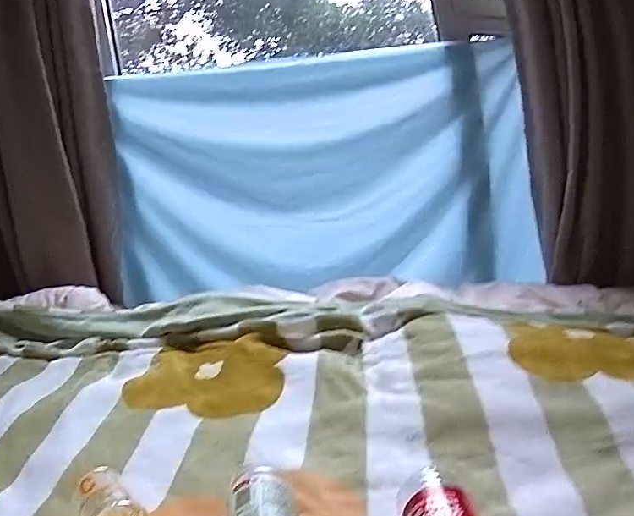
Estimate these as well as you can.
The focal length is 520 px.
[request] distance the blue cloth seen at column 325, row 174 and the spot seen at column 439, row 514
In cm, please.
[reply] About 104.0 cm.
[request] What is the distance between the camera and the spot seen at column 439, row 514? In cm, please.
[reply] About 34.1 cm.
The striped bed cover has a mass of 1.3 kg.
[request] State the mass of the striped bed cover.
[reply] 1.3 kg
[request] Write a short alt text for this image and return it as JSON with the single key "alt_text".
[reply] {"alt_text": "Striped floral bedding with three drink containers in front of a window partly covered by a blue cloth"}
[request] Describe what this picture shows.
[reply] A bed with a green-and-white striped, flower-patterned cover stands before a window partly covered by a light blue cloth between dark curtains, with three containers along the bottom edge of the view.
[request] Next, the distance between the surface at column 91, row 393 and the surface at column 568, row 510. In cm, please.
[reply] About 64.7 cm.
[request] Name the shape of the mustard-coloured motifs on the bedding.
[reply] Flowers with rounded petals
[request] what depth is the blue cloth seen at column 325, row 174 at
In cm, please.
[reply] About 130.3 cm.
